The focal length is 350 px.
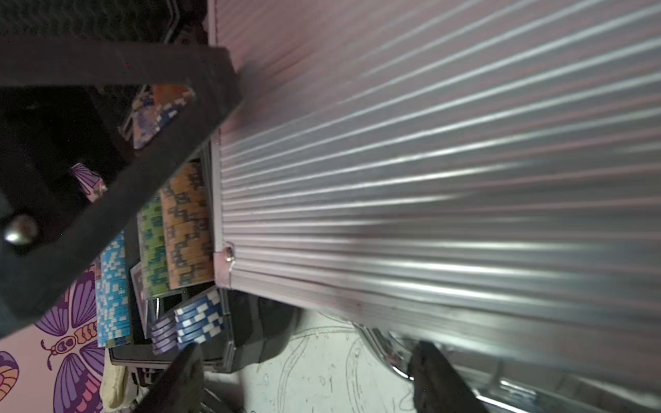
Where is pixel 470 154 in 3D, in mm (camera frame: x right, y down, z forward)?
(31, -11, 80)

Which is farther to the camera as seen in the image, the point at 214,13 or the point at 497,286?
the point at 214,13

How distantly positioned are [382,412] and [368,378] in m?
0.015

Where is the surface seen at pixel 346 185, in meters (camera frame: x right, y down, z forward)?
(0.005, -0.007, 0.106)

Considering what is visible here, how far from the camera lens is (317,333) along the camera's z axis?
215 mm

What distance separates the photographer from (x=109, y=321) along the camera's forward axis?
346mm

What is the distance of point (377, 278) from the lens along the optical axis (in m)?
0.098

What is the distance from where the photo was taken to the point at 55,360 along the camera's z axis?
62.2 cm

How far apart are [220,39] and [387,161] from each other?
4.58 inches

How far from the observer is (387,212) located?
0.315 ft

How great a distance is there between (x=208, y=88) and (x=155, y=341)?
199 mm

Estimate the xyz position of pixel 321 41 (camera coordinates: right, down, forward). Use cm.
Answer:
(-0.3, -5.2, 11.2)

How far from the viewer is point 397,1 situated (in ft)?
0.301

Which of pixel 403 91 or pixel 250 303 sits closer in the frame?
pixel 403 91

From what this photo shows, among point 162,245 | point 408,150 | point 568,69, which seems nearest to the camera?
point 568,69

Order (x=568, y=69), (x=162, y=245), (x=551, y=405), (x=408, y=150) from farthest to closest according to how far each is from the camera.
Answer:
1. (x=162, y=245)
2. (x=551, y=405)
3. (x=408, y=150)
4. (x=568, y=69)

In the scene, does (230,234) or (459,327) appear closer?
(459,327)

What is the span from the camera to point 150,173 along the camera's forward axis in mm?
91

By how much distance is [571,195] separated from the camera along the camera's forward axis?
0.067 m

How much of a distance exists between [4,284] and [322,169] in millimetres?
86

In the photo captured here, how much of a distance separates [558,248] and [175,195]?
0.195 m

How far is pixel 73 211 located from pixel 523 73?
0.368 ft

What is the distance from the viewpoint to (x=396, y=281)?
9.4 cm
